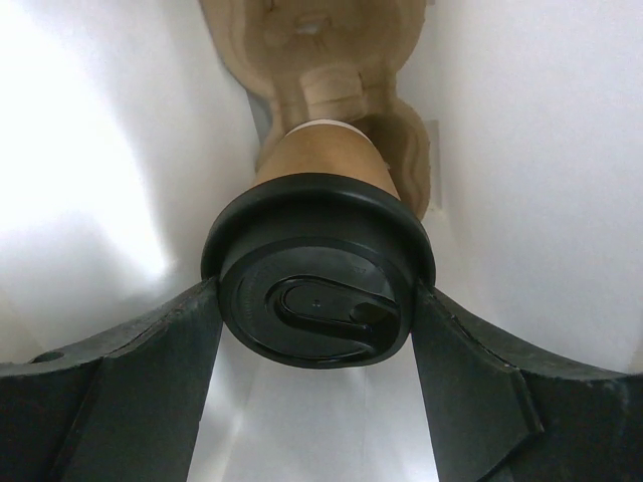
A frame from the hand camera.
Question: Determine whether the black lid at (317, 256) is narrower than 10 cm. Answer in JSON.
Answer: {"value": true}

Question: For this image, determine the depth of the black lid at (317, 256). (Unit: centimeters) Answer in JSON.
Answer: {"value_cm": 12.6}

